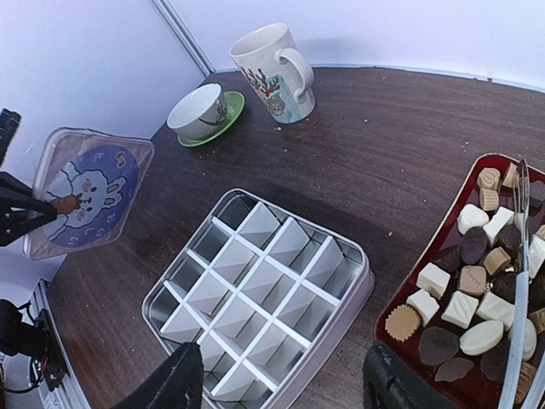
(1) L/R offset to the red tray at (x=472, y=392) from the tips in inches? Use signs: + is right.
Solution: 6.2
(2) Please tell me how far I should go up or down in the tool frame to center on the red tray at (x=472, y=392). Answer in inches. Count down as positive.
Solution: 4.7
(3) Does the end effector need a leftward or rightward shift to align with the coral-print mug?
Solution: left
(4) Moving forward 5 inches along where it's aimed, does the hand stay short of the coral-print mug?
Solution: yes
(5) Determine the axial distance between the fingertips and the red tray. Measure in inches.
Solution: 0.9
